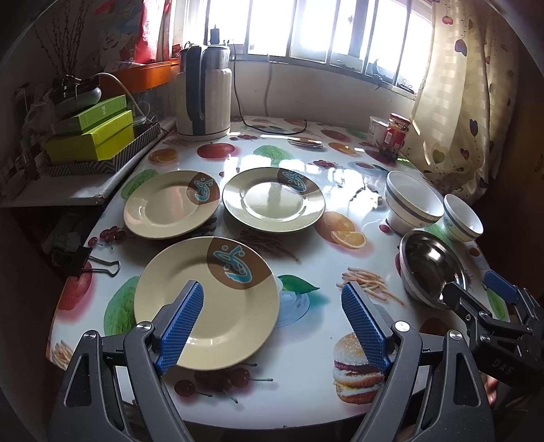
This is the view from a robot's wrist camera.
[request] Which is closest to the camera between pixel 212,67 and pixel 172,235?
[reply] pixel 172,235
[request] Which is closest to the camera between pixel 432,163 and pixel 123,158?
[reply] pixel 123,158
[request] Which is closest to the camera between pixel 236,192 and pixel 211,283?
[reply] pixel 211,283
[request] How distant is pixel 212,67 from pixel 133,174 (centimeters)? Roughly is fine. Leave out the unit.
[reply] 29
[request] how far away is pixel 133,174 from the camera in this shot
Measure in centimeters. Roughly is fine. Leave out the unit.
[reply] 34
[request] How distant is pixel 211,283 from pixel 172,235 (centimeters)? Roughly is fine. Leave out the unit.
[reply] 8
[request] What distance separates pixel 432,163 from pixel 236,192 (centimeters)? Roughly is fine. Leave out the unit.
[reply] 70
